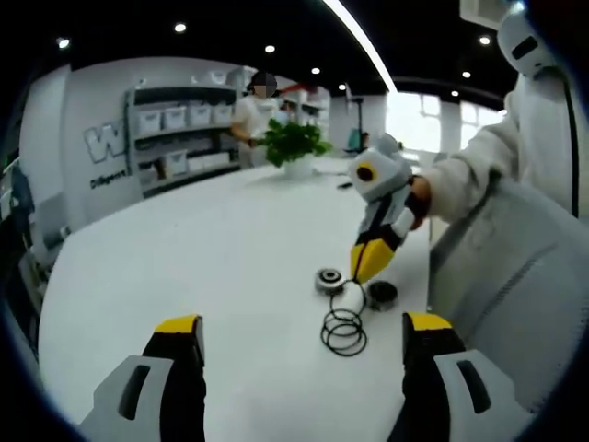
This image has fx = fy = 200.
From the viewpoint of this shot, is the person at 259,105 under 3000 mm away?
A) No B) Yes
B
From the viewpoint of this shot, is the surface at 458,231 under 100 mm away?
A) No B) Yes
A
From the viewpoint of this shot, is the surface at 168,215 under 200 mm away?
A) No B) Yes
A
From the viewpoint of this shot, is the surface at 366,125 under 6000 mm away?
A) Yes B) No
A
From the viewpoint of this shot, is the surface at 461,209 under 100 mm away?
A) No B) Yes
A
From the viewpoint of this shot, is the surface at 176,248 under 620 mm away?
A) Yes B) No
A
